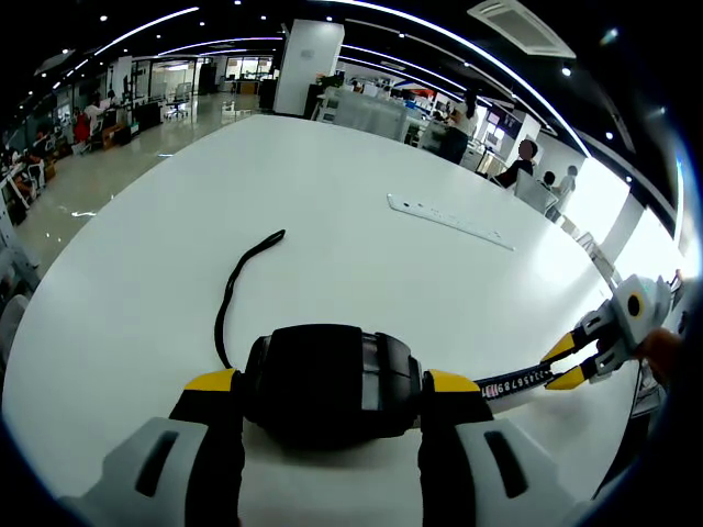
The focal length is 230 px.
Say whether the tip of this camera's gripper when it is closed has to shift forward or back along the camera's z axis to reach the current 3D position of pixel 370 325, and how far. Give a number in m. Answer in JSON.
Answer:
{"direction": "forward", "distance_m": 0.075}

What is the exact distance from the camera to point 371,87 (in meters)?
3.917

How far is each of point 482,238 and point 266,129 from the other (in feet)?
2.021

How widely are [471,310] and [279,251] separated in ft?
0.722

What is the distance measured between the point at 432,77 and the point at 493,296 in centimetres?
652.5

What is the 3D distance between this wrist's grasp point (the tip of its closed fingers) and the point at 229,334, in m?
0.095

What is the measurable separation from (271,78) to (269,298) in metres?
5.850

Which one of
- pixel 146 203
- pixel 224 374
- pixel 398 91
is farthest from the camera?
pixel 398 91

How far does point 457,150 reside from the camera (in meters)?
2.398

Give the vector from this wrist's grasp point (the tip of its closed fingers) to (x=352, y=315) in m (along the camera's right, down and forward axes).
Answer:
(0.006, -0.018, 0.078)

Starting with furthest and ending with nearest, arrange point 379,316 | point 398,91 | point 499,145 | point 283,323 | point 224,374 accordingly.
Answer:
point 398,91, point 499,145, point 379,316, point 283,323, point 224,374

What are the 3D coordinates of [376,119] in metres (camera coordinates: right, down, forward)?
(0.223, -0.943, 1.256)

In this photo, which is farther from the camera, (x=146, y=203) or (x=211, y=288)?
(x=146, y=203)

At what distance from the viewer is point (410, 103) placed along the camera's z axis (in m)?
3.934

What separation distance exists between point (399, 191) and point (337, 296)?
0.292m

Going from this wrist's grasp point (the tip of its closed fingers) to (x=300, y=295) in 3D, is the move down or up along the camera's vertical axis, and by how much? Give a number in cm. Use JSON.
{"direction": "up", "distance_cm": 3.4}

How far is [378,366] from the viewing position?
81 millimetres

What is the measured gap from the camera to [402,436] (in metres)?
0.127

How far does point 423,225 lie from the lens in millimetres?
340

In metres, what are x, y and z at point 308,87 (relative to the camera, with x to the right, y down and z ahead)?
(-0.688, -3.759, 3.760)

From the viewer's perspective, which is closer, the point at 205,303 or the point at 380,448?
the point at 380,448

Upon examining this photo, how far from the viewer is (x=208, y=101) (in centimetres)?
377.6

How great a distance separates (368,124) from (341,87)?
6.720ft

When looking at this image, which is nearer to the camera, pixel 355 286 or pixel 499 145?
pixel 355 286

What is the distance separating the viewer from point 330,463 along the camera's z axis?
0.106 metres

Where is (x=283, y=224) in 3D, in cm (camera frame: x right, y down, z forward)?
(-6.6, -4.9, 25.9)

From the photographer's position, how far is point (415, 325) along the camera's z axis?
0.659ft
